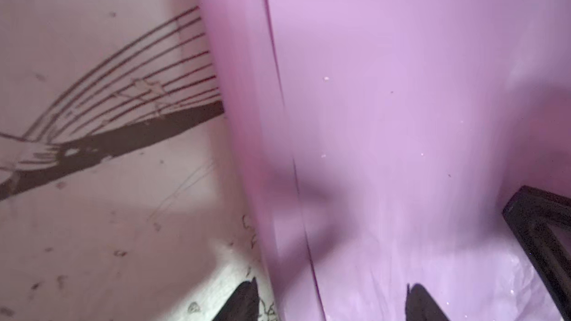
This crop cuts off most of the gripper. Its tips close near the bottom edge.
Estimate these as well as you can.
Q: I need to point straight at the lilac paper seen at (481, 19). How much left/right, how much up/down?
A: The move is 0.06 m to the right and 0.07 m up.
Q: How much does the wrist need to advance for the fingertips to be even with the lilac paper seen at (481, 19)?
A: 0.06 m from the fingertips.
